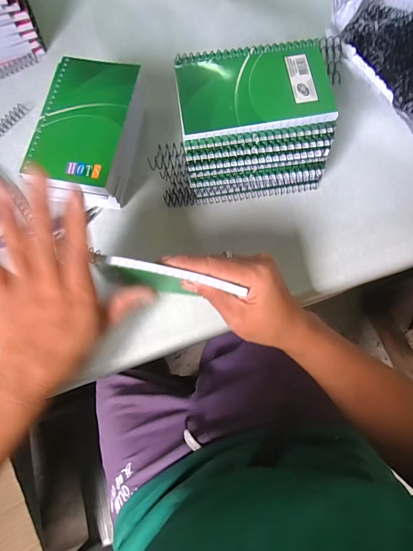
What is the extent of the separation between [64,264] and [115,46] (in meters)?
0.336

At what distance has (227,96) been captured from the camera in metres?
0.292

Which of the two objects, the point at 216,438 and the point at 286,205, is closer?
the point at 286,205

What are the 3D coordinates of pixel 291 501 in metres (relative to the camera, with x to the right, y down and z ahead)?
(0.066, 0.175, 0.265)

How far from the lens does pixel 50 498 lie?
3.359 ft

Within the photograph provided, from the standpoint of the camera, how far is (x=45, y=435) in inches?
41.89

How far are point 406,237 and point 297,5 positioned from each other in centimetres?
31.7

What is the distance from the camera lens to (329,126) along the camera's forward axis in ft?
0.953

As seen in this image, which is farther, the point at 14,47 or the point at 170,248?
the point at 14,47

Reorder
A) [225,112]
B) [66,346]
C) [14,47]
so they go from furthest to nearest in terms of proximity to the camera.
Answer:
[14,47], [225,112], [66,346]

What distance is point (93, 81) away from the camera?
1.051ft

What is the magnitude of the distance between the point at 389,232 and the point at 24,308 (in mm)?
344

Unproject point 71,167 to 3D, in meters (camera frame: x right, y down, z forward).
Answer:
(-0.119, -0.095, 0.301)

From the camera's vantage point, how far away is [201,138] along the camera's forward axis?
29.1 centimetres

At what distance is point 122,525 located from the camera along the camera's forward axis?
419 millimetres

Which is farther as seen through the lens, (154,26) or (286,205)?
(154,26)

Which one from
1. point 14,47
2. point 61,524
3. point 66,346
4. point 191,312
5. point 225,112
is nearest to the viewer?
point 66,346

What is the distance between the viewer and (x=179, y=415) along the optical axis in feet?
1.543

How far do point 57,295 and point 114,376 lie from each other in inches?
14.48

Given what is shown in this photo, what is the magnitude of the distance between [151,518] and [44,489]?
85.1 cm

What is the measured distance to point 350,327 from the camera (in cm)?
112.0

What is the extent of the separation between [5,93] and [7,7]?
0.087m

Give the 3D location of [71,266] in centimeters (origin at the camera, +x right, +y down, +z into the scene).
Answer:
(-9.4, -0.6, 23.9)
